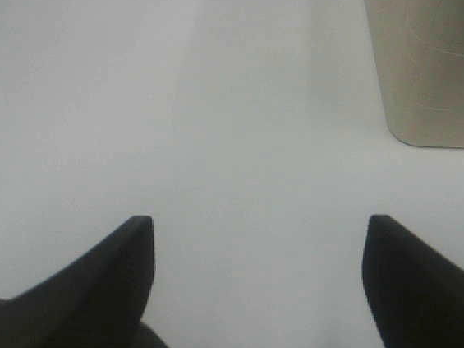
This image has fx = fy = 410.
how far do the fingers have to go forward to get to the beige container near [445, 18]
In centimeters, please. Just the number. Answer: 21.4
how far is the beige container near [445, 18] off the gripper line vertically in the hand cam
In centimeters, please. Answer: up: 4.5
The beige container near [445, 18]: left or right of the hand? Answer: right
